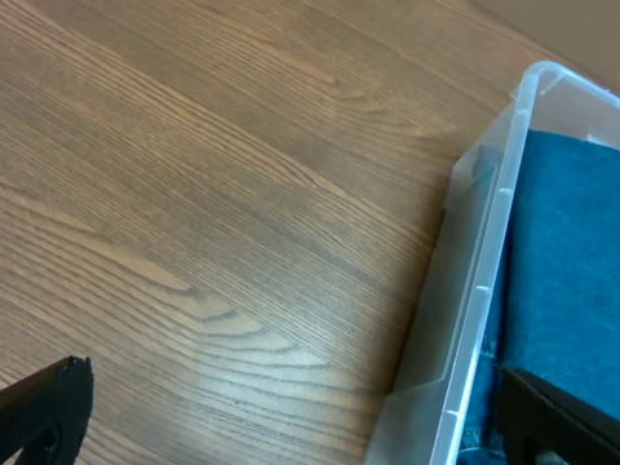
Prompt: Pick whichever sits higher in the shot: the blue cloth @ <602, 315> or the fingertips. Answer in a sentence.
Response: The blue cloth @ <602, 315> is higher in the shot.

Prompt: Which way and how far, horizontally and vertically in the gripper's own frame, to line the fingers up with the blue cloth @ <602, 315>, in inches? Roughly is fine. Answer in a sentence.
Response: To line the gripper up with the blue cloth @ <602, 315> in its own frame, it should move 9 in to the right and 4 in down.

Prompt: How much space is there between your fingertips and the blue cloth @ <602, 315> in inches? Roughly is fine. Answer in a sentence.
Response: The distance separating the blue cloth @ <602, 315> from the fingertips is 12 in.

